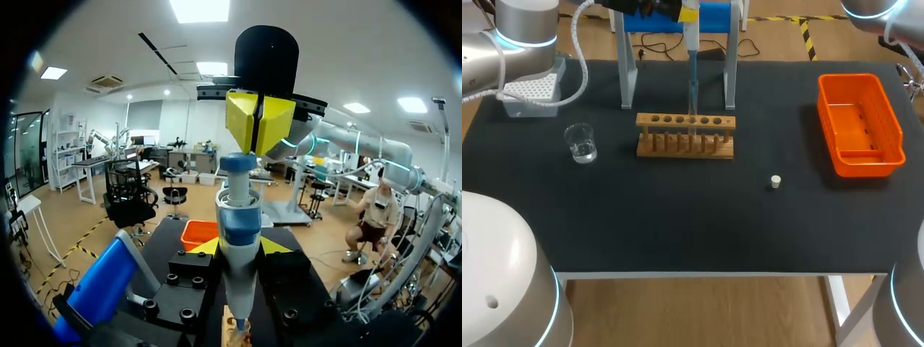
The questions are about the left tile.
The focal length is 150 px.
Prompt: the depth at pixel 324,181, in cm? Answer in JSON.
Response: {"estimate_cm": 234.7}

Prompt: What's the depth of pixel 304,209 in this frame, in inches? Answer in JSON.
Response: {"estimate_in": 112.6}

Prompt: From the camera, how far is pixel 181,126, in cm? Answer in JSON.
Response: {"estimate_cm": 493.4}

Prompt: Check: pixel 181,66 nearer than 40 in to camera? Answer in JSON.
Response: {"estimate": false}

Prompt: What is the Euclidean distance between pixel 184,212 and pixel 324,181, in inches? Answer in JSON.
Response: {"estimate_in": 94.7}

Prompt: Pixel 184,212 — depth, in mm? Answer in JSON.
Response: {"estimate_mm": 2327}

